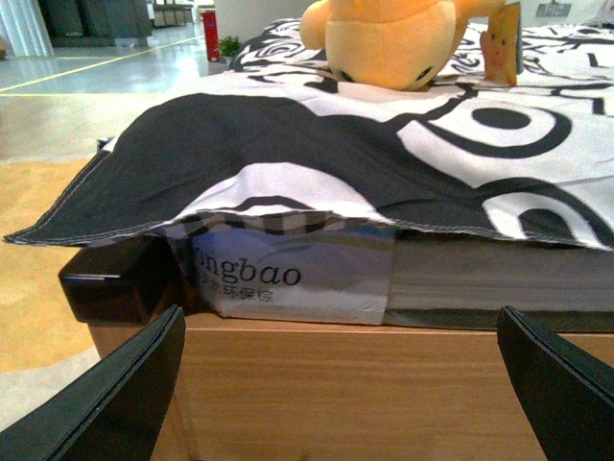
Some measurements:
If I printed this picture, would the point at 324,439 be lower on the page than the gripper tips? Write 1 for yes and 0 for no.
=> 1
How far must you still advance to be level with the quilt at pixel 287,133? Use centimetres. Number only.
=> 13.3
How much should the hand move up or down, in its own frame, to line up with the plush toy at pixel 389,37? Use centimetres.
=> 5.6 up
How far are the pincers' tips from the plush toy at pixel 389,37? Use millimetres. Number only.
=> 233
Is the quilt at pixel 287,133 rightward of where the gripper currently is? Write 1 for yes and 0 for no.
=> 0
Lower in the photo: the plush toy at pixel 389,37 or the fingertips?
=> the fingertips
